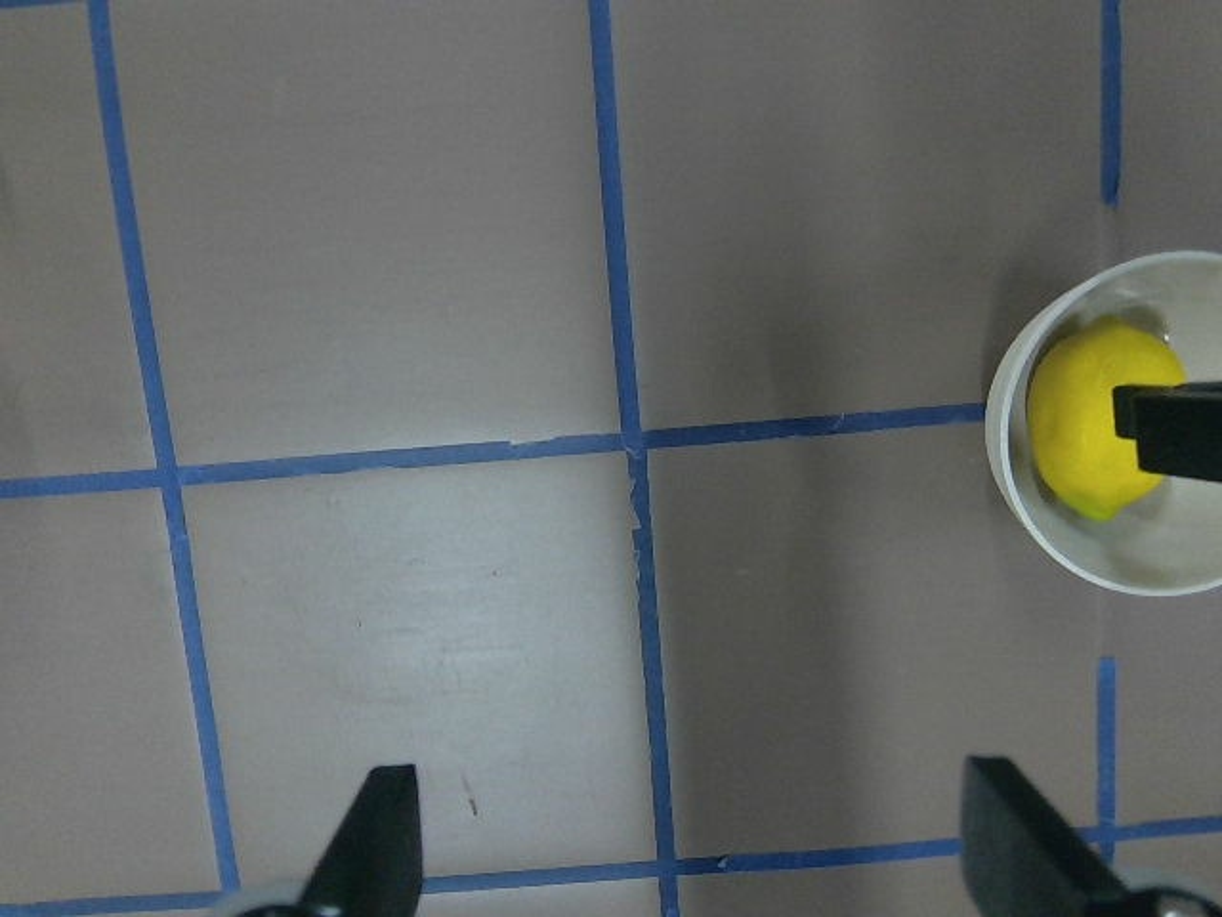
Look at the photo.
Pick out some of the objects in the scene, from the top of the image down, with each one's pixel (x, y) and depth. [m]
1. yellow fruit: [1077, 453]; 0.403 m
2. white bowl: [1167, 543]; 0.450 m

